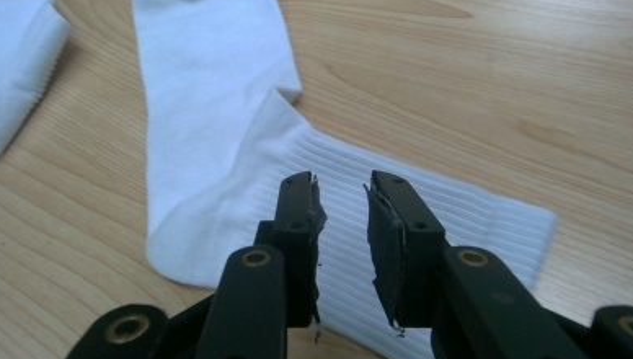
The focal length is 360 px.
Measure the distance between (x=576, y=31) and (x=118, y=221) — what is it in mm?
228

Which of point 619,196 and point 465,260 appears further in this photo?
point 619,196

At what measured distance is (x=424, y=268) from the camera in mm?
74

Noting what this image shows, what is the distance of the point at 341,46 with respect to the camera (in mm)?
181

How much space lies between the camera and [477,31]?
0.562 feet

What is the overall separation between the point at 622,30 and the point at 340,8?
0.130 meters

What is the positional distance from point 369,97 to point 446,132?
0.126ft

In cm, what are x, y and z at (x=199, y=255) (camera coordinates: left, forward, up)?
(5.0, 15.0, -3.2)

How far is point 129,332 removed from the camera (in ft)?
0.182

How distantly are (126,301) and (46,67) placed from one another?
0.142m

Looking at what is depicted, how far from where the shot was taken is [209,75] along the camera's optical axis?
18.7 centimetres

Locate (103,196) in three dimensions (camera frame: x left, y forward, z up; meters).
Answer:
(0.103, 0.169, -0.008)

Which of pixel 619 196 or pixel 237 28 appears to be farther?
pixel 237 28

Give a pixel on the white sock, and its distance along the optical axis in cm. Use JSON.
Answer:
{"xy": [211, 92], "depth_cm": 18.3}

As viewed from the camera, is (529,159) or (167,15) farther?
(167,15)

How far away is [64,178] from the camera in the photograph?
0.177 metres

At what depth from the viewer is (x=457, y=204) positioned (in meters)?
0.142

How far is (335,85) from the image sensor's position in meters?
0.172
